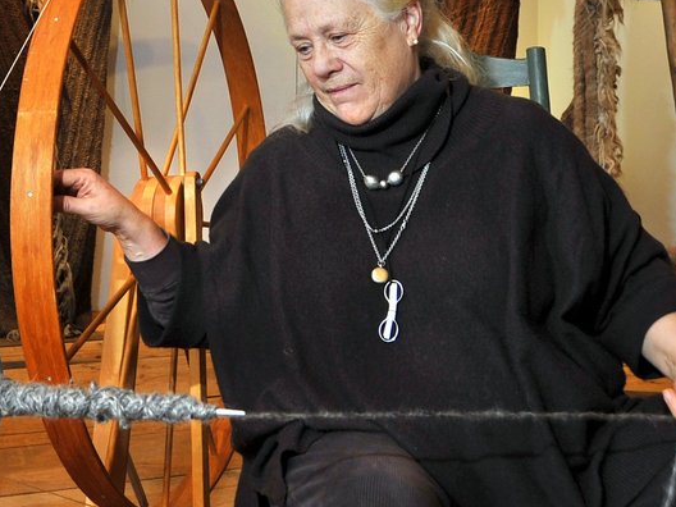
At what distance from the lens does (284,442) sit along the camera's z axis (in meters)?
1.46

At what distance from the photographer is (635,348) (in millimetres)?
1524

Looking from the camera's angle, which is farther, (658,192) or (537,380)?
(658,192)

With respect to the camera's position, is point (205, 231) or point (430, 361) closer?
point (430, 361)

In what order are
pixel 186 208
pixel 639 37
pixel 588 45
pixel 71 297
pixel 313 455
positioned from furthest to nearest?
pixel 639 37
pixel 71 297
pixel 588 45
pixel 186 208
pixel 313 455

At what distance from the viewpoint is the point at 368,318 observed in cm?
150

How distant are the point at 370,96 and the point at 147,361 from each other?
2215 mm

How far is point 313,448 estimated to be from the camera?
1444 millimetres

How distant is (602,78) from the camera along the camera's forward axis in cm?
313

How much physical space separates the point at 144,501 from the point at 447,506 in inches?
36.2

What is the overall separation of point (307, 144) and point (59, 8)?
407mm

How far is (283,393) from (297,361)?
0.16 feet

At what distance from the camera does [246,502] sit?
5.10ft

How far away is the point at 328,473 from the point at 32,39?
732mm

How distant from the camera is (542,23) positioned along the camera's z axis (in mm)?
4647

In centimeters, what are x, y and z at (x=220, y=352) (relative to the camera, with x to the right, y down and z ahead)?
(-17, 14, 158)

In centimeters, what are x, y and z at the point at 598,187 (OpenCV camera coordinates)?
(37, -9, 159)

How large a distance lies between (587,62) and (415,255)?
1.84 meters

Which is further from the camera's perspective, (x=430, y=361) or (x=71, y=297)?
(x=71, y=297)

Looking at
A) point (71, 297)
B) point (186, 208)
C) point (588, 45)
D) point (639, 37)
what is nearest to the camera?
point (186, 208)

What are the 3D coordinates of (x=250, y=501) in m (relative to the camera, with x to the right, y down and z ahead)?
(-0.12, 0.35, 1.55)

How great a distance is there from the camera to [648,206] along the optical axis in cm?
456

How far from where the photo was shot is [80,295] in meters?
3.90
